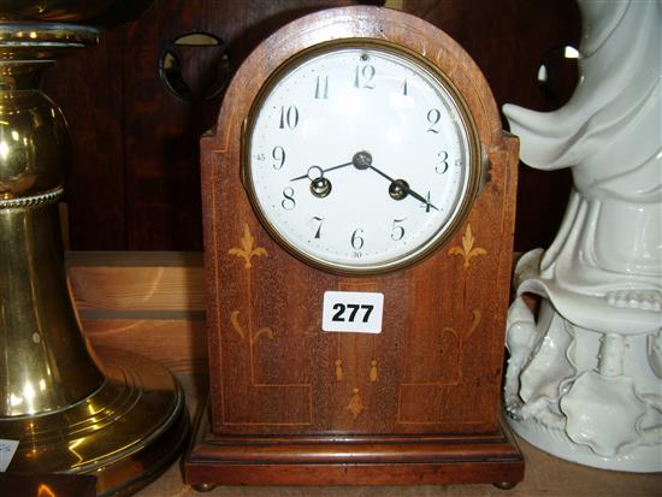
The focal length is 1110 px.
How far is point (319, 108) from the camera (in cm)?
61.3
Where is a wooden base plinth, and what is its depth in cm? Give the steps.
Location: (350, 460)
Edge pixels: (184, 460), (521, 460)
Size in the image = 521 - 184 = 337 px
True size ≈ 20.2 cm
Depth = focal length * true size / size in the image = 1110 * 20.2 / 337 = 66.5 cm
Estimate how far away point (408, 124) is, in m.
0.617
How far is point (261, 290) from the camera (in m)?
0.647
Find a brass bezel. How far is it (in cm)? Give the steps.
Location: (466, 122)
Edge pixels: (269, 76), (459, 225)
Size in the image = sqrt((459 - 269)^2 + (225 - 76)^2) = 241 px
True size ≈ 13.5 cm
Depth = focal length * true size / size in the image = 1110 * 13.5 / 241 = 62.2 cm
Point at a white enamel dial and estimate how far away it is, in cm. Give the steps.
Location: (359, 158)
Edge pixels: (255, 105), (465, 211)
Size in the image = sqrt((465 - 255)^2 + (211 - 105)^2) = 235 px
True size ≈ 13.2 cm
Depth = focal length * true size / size in the image = 1110 * 13.2 / 235 = 62.3 cm
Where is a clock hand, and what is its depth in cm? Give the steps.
Location: (395, 183)
Edge pixels: (354, 155), (438, 209)
Size in the image = sqrt((438 - 354)^2 + (209 - 155)^2) = 100 px
True size ≈ 5.6 cm
Depth = focal length * true size / size in the image = 1110 * 5.6 / 100 = 62.2 cm
